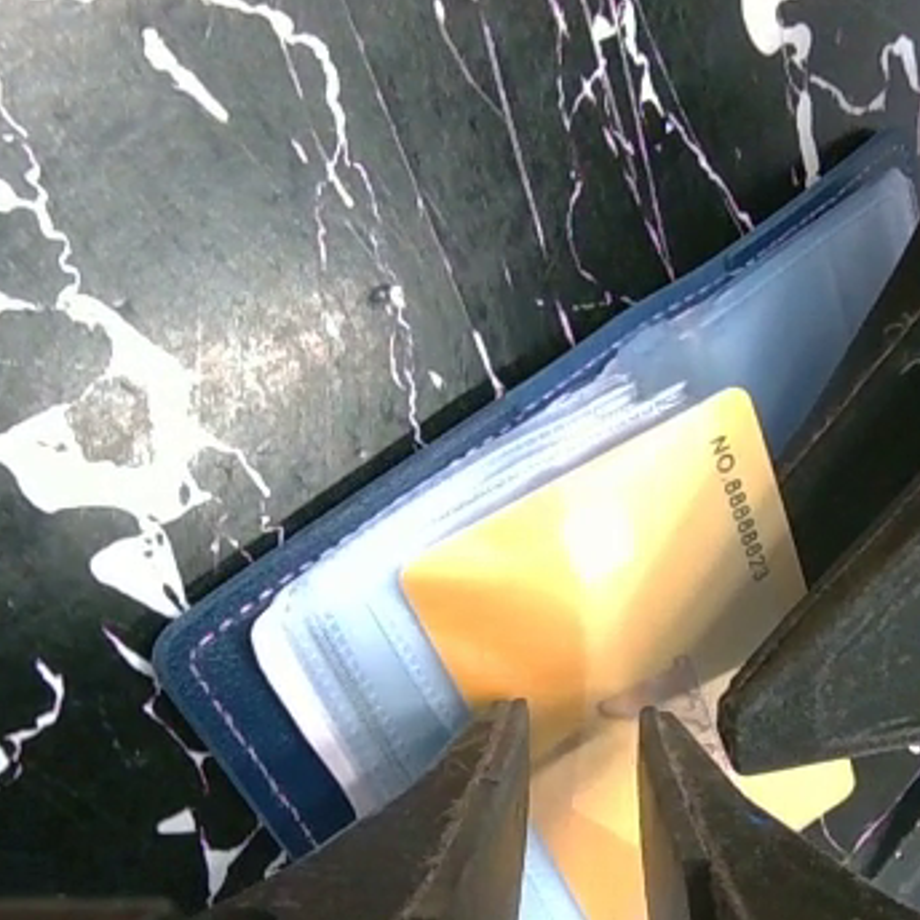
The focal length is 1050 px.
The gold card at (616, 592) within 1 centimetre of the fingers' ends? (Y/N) N
